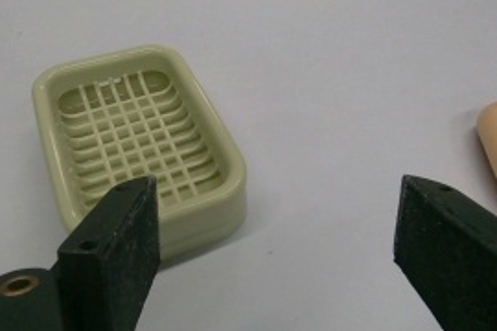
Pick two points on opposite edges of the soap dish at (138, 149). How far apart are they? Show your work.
Real size ≈ 8.4 cm
Edges: (51, 180), (229, 133)
Size in the image = sqrt((229 - 51)^2 + (180 - 133)^2) = 184 px
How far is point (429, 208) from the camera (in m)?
0.088
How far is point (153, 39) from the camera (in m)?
0.295
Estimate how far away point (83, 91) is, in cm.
23.1
